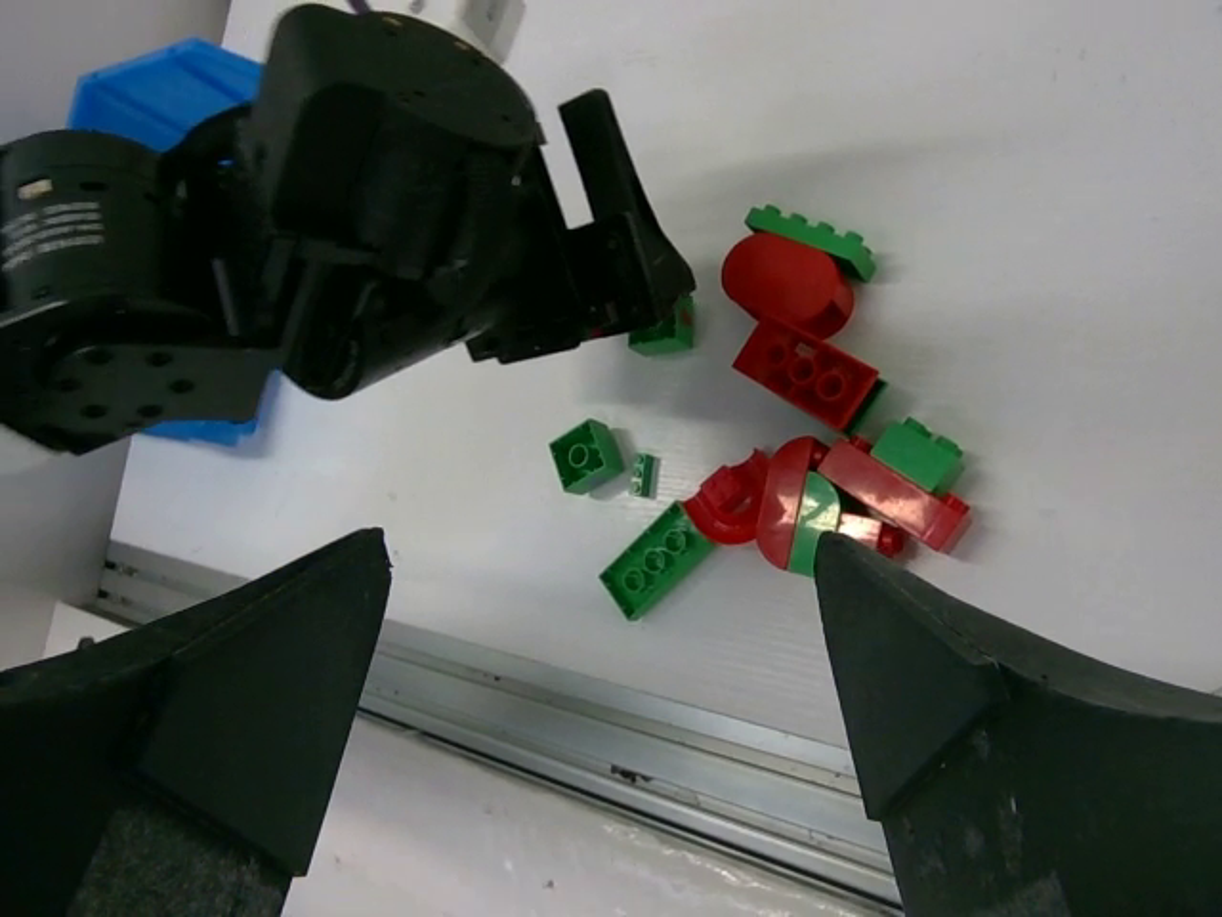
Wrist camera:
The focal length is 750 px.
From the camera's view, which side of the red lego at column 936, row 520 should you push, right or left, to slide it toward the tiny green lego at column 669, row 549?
right
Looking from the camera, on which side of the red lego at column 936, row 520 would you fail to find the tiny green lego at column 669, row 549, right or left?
right
